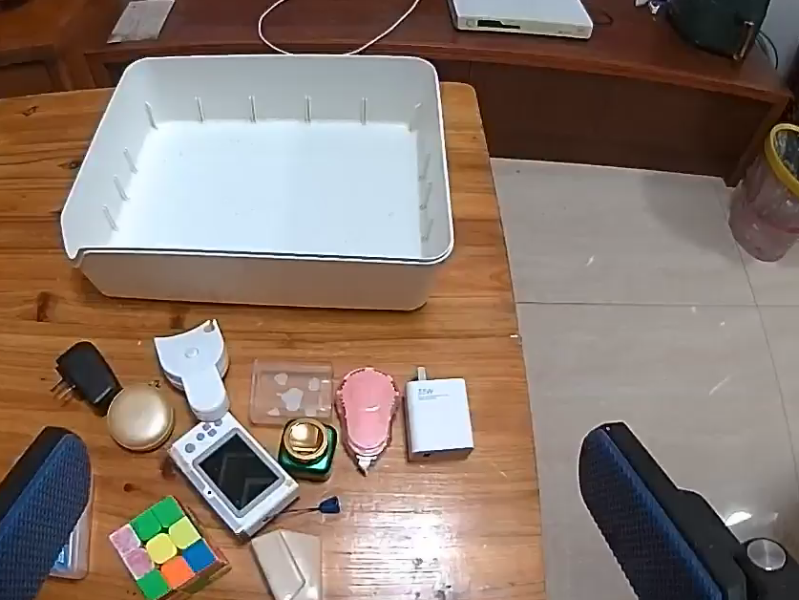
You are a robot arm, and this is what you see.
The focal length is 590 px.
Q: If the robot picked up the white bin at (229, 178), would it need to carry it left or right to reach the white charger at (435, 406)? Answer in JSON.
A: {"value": "right"}
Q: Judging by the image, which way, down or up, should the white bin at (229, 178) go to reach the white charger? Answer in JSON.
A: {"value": "down"}
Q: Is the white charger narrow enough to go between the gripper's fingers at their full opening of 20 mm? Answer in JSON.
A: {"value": false}
